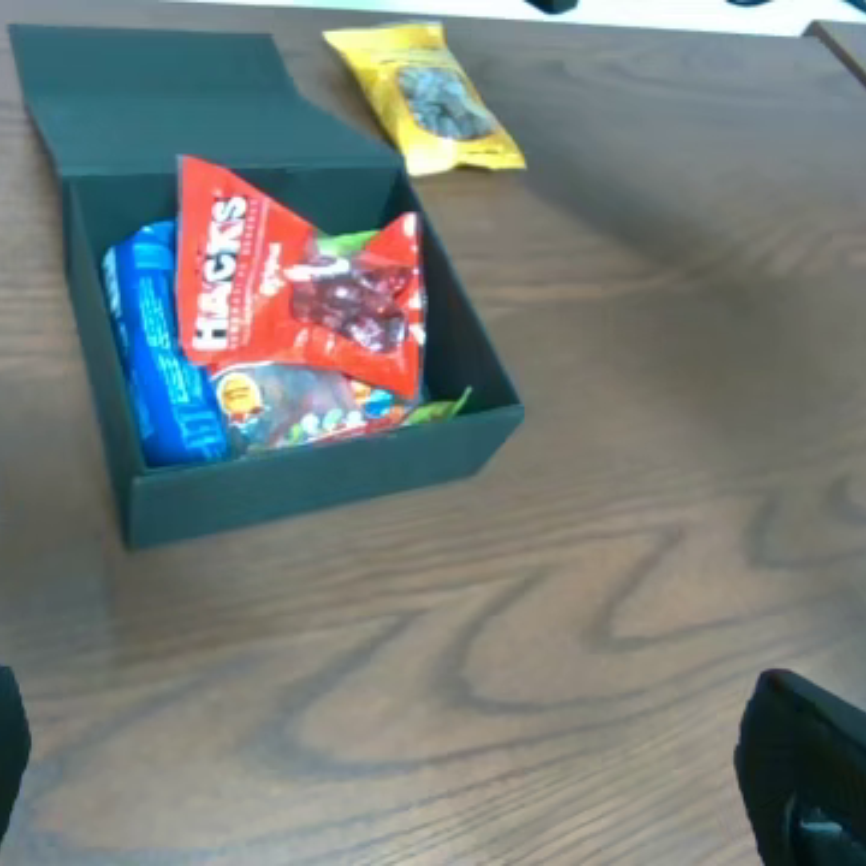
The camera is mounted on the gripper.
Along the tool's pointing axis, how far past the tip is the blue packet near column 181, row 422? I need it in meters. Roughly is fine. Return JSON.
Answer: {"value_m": 0.27}
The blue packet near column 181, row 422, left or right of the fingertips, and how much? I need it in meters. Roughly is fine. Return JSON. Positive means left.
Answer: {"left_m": 0.09}
